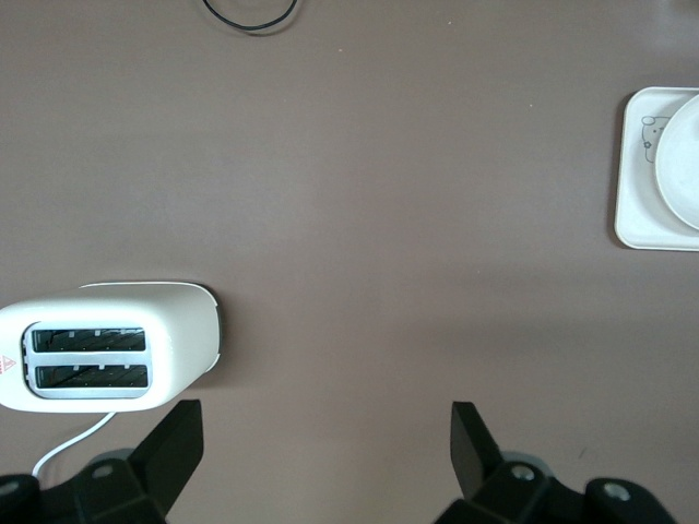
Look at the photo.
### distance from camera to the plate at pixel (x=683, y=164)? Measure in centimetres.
58.8 centimetres

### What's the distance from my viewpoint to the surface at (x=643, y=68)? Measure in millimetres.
583 millimetres

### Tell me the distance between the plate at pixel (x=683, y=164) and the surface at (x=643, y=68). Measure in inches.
5.7 inches

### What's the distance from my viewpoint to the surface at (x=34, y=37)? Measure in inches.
23.5 inches

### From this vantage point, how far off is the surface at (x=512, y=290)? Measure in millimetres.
609 millimetres

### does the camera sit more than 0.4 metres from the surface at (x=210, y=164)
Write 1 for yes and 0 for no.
1

